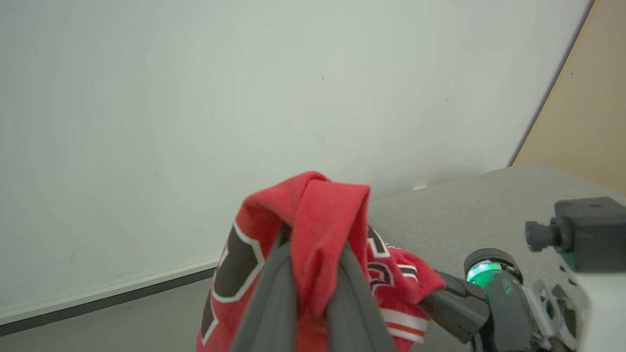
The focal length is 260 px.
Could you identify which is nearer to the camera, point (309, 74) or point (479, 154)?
point (309, 74)

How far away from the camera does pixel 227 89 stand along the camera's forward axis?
57.5 cm

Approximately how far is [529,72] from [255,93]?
1342 mm

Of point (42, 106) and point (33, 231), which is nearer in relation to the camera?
point (42, 106)

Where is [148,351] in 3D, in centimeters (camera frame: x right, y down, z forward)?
(-39.6, 42.3, 56.9)

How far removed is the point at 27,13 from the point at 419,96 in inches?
38.33

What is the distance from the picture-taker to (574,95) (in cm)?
127.5

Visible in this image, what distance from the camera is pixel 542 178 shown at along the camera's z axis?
860 mm

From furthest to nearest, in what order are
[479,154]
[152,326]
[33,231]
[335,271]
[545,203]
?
[479,154]
[545,203]
[152,326]
[33,231]
[335,271]

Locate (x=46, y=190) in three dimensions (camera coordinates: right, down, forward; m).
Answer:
(-0.530, 0.027, 0.471)

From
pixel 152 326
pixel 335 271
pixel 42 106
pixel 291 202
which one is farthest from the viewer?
pixel 152 326

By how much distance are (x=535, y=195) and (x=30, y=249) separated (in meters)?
1.27

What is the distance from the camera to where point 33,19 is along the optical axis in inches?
14.55

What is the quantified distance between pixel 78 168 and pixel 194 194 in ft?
0.78

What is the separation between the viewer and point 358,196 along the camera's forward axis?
88 millimetres

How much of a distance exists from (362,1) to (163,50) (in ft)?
1.57

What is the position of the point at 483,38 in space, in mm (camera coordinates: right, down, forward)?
(612, -494, 936)

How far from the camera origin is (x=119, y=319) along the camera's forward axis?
62.4 centimetres

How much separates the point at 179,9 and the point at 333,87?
394 millimetres

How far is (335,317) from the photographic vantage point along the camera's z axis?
0.06m

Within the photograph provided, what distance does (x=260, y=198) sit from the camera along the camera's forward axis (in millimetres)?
99

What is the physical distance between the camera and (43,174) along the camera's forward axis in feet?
1.50

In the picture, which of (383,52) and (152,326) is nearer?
(152,326)
